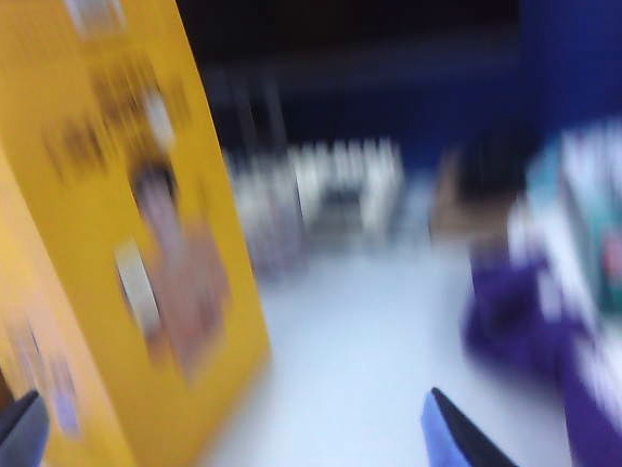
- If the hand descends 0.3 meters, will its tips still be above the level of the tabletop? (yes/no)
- no
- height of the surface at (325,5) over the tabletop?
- 0.252 meters
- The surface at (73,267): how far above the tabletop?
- 0.169 meters
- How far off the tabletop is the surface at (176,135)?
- 0.204 meters
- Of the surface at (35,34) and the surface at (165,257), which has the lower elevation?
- the surface at (165,257)
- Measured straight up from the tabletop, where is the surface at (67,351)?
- 0.124 meters
